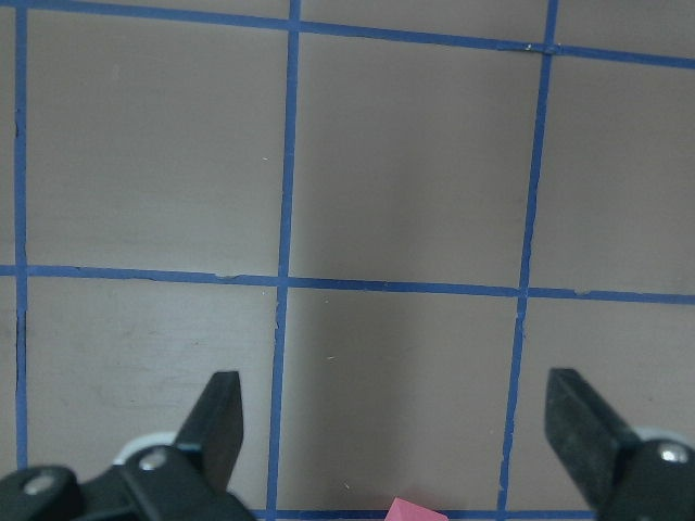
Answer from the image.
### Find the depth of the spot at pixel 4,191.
0.458 m.

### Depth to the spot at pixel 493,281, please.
0.506 m.

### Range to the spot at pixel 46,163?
0.458 m.

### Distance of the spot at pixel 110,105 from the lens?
0.458 m.

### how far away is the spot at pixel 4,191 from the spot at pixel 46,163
0.045 m.

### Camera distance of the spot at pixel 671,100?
0.504 m.

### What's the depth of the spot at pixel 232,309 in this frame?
0.487 m.

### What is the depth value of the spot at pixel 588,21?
0.488 m.

